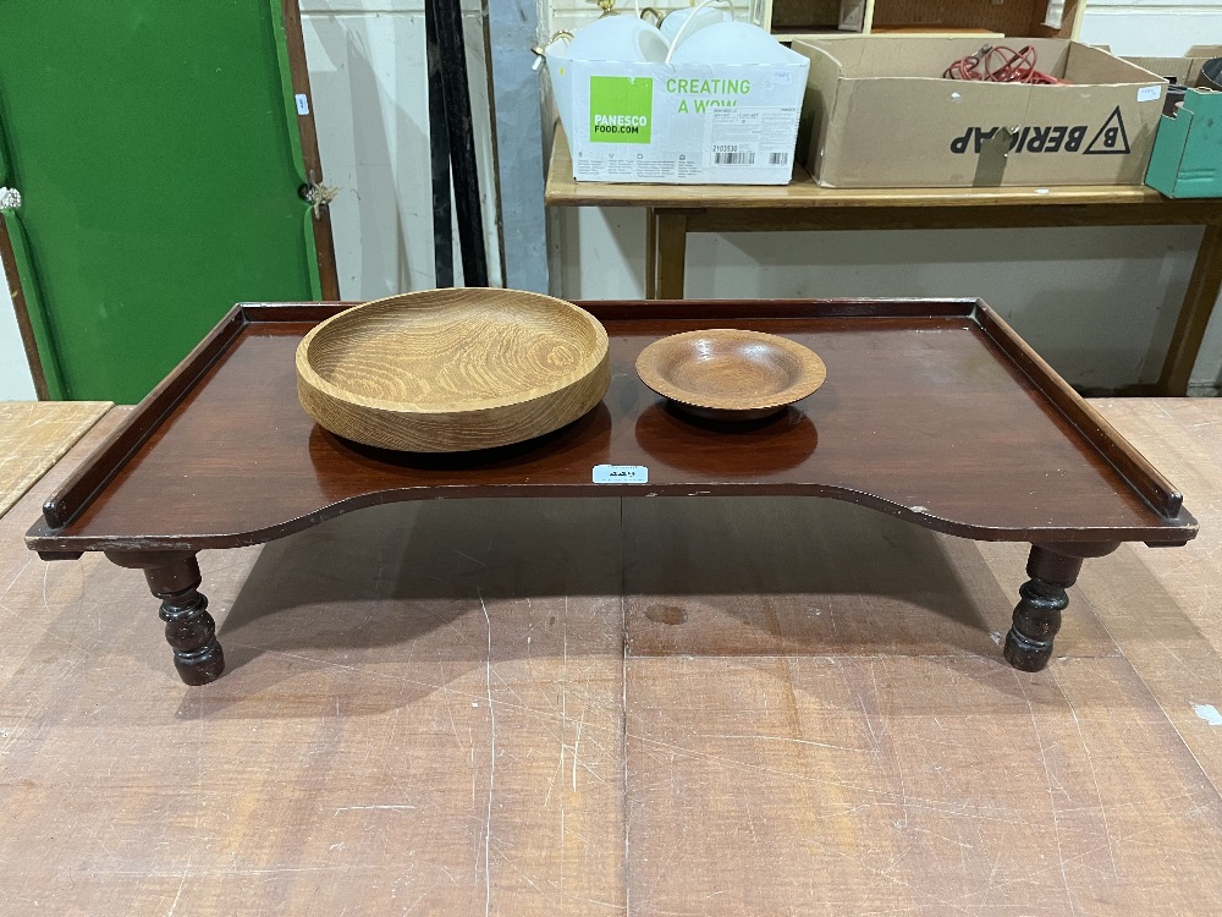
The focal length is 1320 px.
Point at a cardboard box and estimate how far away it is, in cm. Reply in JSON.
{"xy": [973, 120], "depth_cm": 209.0}
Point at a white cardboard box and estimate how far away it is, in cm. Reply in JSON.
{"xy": [680, 121], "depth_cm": 210.1}
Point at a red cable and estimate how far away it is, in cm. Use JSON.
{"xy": [1001, 67], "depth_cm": 228.2}
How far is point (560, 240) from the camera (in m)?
2.56
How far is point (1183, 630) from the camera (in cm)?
169.9
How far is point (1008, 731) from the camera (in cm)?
156.3
